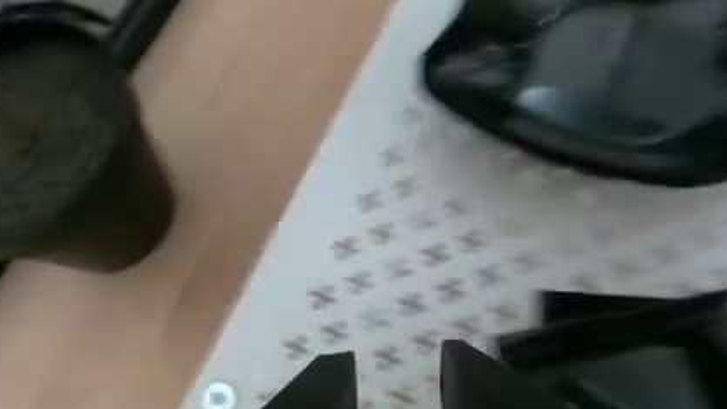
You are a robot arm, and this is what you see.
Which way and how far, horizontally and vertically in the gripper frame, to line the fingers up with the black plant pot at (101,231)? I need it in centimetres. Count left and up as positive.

[12.4, -2.2]

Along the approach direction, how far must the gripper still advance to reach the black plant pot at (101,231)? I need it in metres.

0.159

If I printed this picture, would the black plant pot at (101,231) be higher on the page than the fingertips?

yes

